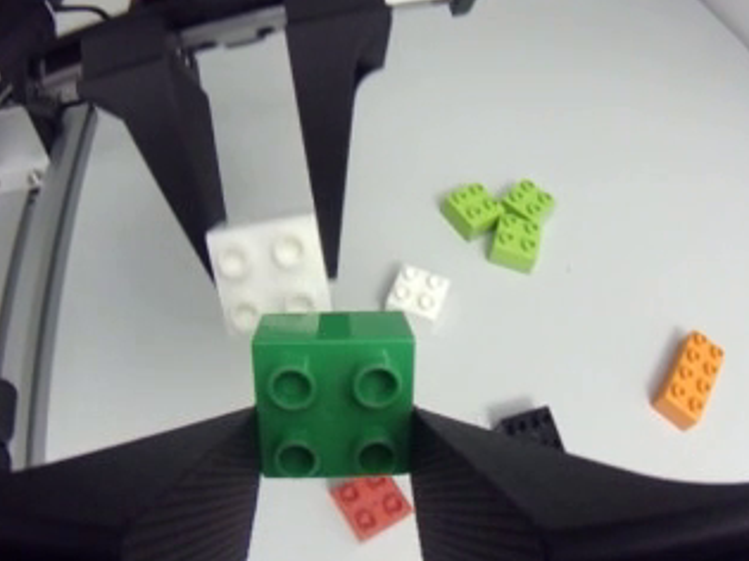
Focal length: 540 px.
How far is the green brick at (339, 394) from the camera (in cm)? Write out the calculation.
Real span ≈ 3.3 cm
Endpoints: (256, 396), (413, 393)
Span in the image = √((413 - 256)² + (396 - 393)²) = 157 px
Depth = focal length × real span / span in the image = 540 × 3.3 / 157 = 11.4 cm
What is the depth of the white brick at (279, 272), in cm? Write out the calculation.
Real span ≈ 3.0 cm
Endpoints: (217, 285), (322, 264)
Span in the image = √((322 - 217)² + (285 - 264)²) = 107 px
Depth = focal length × real span / span in the image = 540 × 3.0 / 107 = 15.1 cm
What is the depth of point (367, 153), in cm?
42.1
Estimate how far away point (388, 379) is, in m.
0.11
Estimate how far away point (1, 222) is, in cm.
33.1
